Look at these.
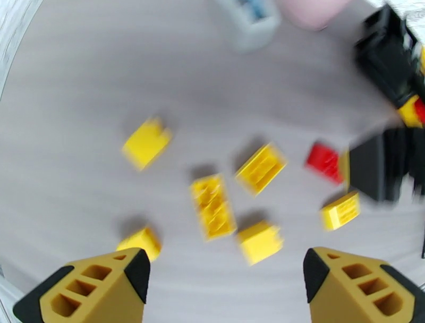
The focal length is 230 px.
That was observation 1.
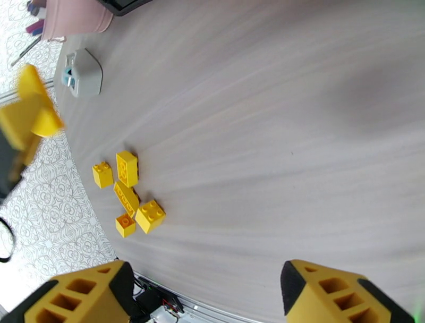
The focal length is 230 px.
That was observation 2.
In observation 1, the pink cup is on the right.
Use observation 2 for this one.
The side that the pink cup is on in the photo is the left.
